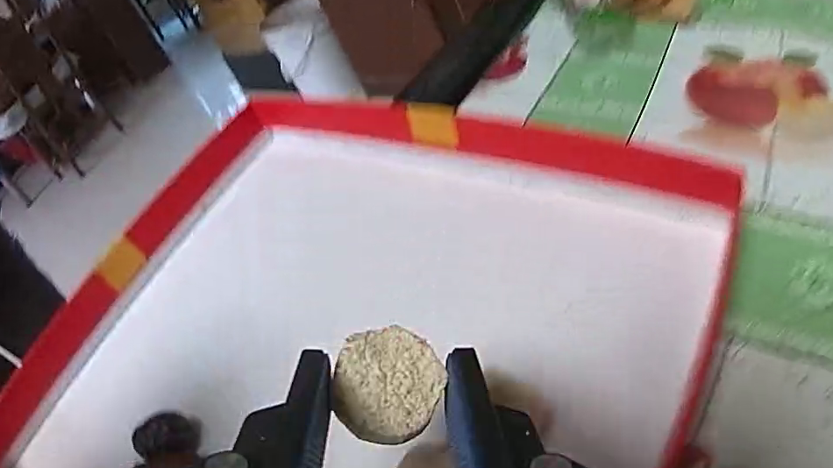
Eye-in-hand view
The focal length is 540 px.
(1) Determine whether the beige cut chunk at pixel (387, 383) is wider than 1 centimetre.
Solution: yep
(2) The beige cut chunk at pixel (387, 383) — depth?
Solution: 11.3 centimetres
